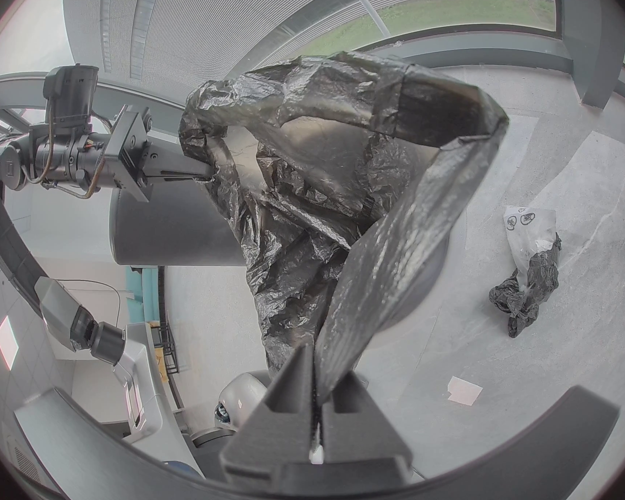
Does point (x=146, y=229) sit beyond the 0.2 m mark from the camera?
Yes.
